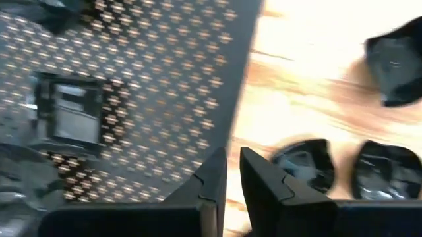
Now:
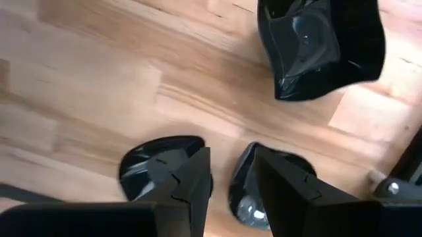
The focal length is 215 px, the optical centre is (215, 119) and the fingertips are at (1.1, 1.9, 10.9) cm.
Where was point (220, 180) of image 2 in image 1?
[342, 170]
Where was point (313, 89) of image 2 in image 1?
[411, 97]
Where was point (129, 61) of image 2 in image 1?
[268, 94]
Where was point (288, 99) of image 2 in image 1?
[392, 106]
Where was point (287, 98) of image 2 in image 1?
[391, 105]
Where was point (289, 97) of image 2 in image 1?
[392, 104]
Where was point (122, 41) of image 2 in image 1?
[263, 82]
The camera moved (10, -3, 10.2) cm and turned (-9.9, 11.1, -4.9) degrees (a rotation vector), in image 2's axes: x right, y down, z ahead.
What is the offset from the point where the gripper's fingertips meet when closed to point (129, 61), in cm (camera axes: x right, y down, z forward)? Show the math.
Match in image 1: (268, 94)
Lens distortion: small
Corrected for the turn = (268, 94) rotated by (9.9, -11.1, 4.9) degrees = (230, 59)
Shift in x = 230 - 129 = 101 px
Pixels from centre = 230 - 215 = 15 px
Depth = (focal length * move right - pixels from centre * move ahead) / shift = (215 * 10 - 15 * 10.2) / 101 = (2150 - 153) / 101 = 1997 / 101 = 19.8 cm
Right of the camera = (x - centre x) * depth / focal length = (129 - 215) * 19.8 / 215 = -7.9 cm
Down from the camera = (y - centre y) * depth / focal length = (61 - 119) * 19.8 / 215 = -5.3 cm
From the fingertips = (right, down, depth) - fingertips = (-7.9, -5.3, 19.8) - (1.1, 1.9, 10.9) = (-9.0, -7.2, 8.9) cm
Is that point where the fingertips would close? no
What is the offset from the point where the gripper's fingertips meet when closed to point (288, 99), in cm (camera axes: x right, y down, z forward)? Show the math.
Match in image 1: (392, 106)
Lens distortion: small
Corrected for the turn = (392, 106) rotated by (9.9, -11.1, 4.9) degrees = (335, 84)
Shift in x = 335 - 288 = 47 px
Pixels from centre = 335 - 215 = 120 px
Depth = (focal length * move right - pixels from centre * move ahead) / shift = (215 * 10 - 120 * 10.2) / 47 = (2150 - 1224) / 47 = 926 / 47 = 19.7 cm
Right of the camera = (x - centre x) * depth / focal length = (288 - 215) * 19.7 / 215 = 6.7 cm
Down from the camera = (y - centre y) * depth / focal length = (99 - 119) * 19.7 / 215 = -1.8 cm
From the fingertips = (right, down, depth) - fingertips = (6.7, -1.8, 19.7) - (1.1, 1.9, 10.9) = (5.6, -3.7, 8.8) cm
Is that point where the fingertips would close? no
